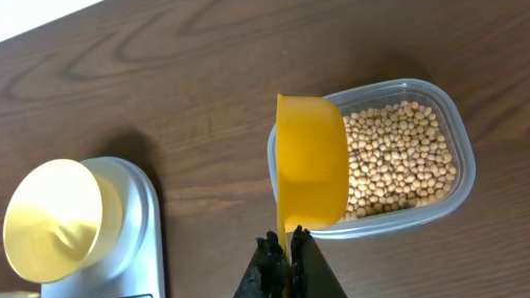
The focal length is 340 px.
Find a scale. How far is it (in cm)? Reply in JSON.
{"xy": [109, 296], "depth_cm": 36.0}
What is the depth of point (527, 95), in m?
0.325
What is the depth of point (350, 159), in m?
0.293
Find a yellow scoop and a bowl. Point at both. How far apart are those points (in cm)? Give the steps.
Yellow scoop: pixel (312, 142), depth ≈ 10.3 cm
Bowl: pixel (386, 93), depth ≈ 29.0 cm
Offset in the image plane ≈ 9.3 cm
Depth offset = 29.0 − 10.3 = 18.7 cm
Straight-line distance = √(offset in the image plane² + depth offset²) = √(9.3² + 18.7²) = 20.9 cm
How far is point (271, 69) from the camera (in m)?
0.405
